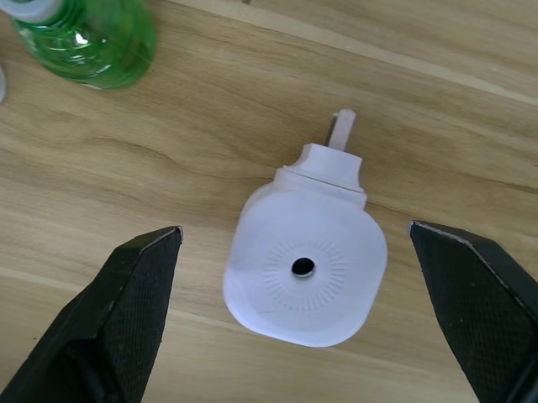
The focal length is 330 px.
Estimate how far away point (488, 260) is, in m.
0.07
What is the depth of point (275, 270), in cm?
10.6
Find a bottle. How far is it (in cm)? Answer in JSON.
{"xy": [96, 44], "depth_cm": 10.8}
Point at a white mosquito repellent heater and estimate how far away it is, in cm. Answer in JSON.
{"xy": [307, 264], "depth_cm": 10.9}
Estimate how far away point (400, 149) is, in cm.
14.0
